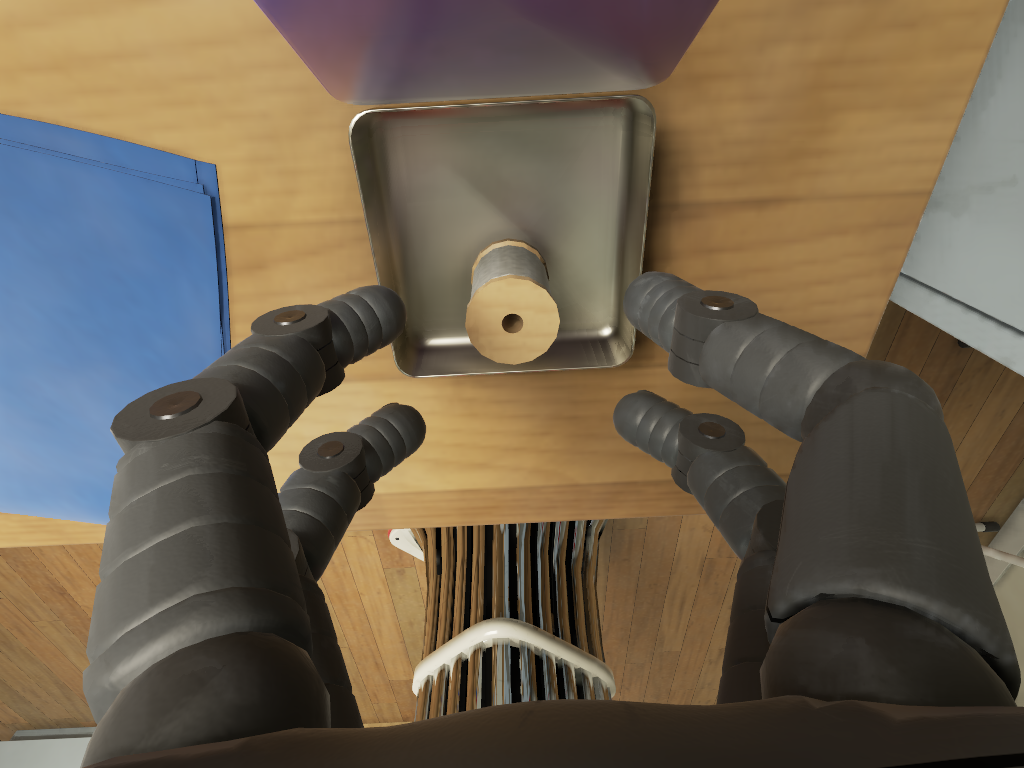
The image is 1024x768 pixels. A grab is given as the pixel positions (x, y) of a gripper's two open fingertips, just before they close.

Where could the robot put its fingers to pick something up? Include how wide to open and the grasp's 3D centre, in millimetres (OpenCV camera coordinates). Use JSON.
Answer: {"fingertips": [[440, 291], [581, 281]], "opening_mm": 52, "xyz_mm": [0, -36, 178]}

